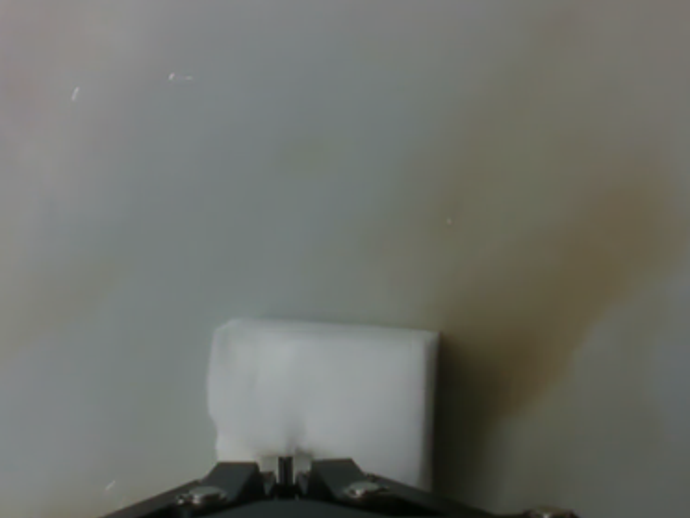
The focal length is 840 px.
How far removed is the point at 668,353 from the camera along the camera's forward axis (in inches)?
10.00

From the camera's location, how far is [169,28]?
0.922ft

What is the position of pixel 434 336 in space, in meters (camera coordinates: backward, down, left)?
(-0.264, 0.024, -0.028)

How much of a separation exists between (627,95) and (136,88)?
15.9cm

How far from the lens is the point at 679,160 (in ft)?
0.820

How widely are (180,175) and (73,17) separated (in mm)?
69

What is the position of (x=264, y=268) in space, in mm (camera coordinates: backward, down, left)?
(-279, 3, 27)

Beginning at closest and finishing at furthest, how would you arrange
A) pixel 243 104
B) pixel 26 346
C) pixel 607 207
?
pixel 607 207 < pixel 243 104 < pixel 26 346

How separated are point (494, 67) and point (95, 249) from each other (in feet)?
0.487

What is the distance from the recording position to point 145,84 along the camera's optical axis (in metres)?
0.284

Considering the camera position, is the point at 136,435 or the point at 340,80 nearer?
the point at 340,80

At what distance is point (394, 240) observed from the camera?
269 millimetres

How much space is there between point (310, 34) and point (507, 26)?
62 mm

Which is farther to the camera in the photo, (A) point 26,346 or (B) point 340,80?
(A) point 26,346

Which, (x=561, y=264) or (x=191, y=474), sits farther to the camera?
(x=191, y=474)

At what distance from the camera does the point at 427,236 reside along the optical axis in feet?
0.875

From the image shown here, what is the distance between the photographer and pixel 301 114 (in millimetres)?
273

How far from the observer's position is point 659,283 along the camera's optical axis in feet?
0.831

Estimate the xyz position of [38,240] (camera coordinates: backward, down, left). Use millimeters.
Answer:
(-297, -7, 111)

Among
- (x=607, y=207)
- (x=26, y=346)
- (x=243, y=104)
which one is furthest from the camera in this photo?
(x=26, y=346)

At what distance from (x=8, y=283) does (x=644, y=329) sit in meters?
0.216

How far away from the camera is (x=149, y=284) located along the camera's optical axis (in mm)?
288

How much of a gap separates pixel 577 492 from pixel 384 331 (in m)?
0.075
